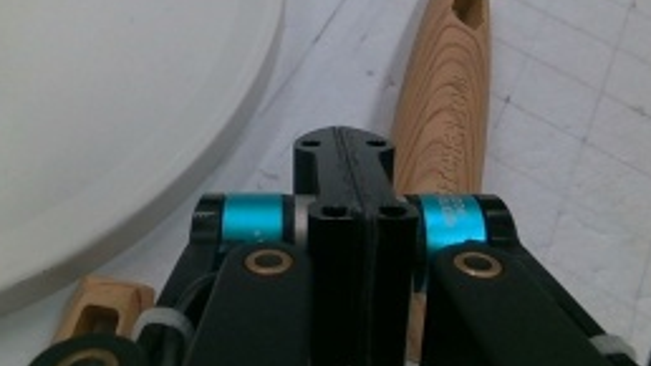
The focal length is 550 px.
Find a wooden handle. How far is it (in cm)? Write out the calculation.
Location: (442, 104)
Opposite edges: (403, 78), (489, 84)
Size in the image = sqrt((489 - 403)**2 + (84 - 78)**2) = 86 px
True size ~ 2.2 cm
Depth = focal length * true size / size in the image = 550 * 2.2 / 86 = 14.1 cm
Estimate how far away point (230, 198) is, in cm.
8.5
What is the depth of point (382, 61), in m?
0.158
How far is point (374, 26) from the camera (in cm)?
16.4
